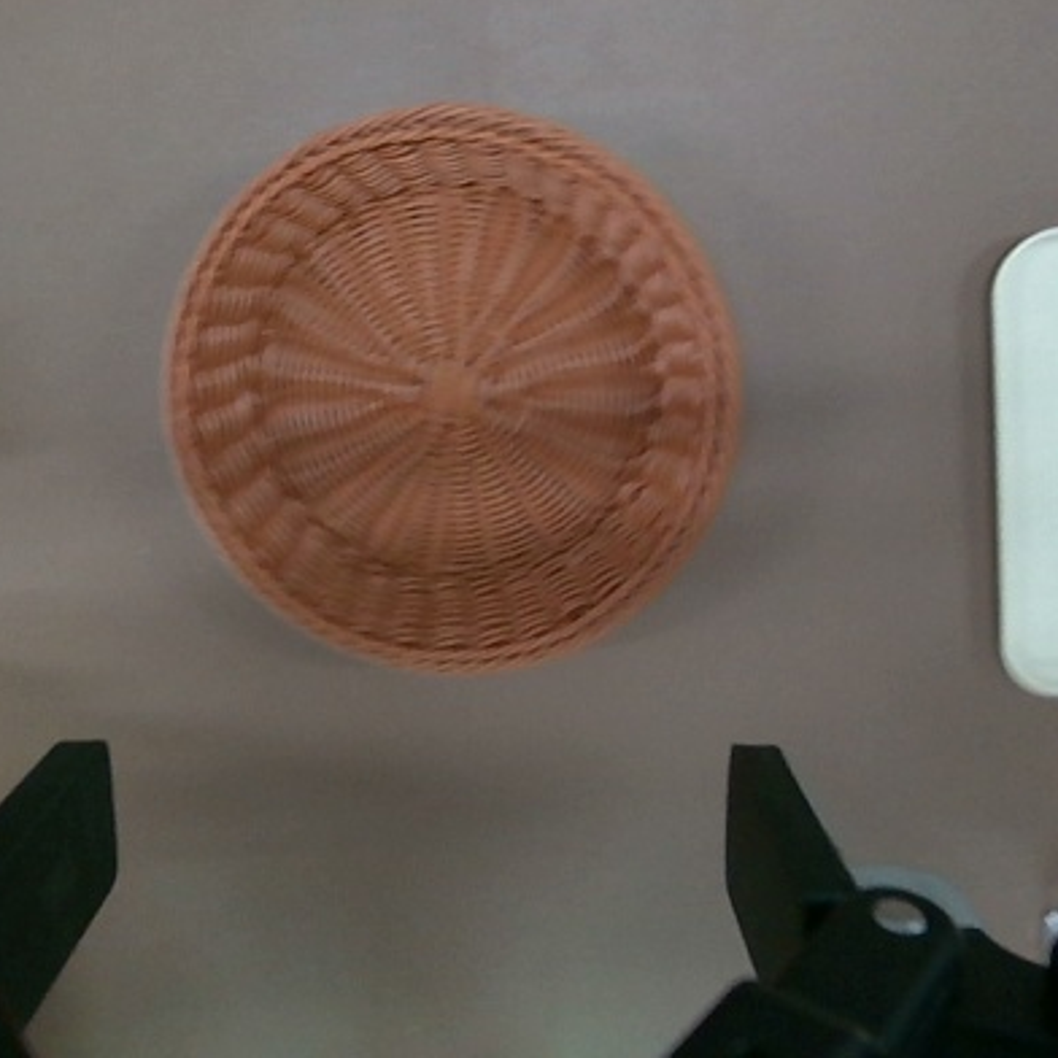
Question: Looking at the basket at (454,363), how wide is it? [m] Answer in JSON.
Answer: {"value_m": 0.290}

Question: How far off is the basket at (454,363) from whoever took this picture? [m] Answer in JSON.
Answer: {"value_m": 0.572}

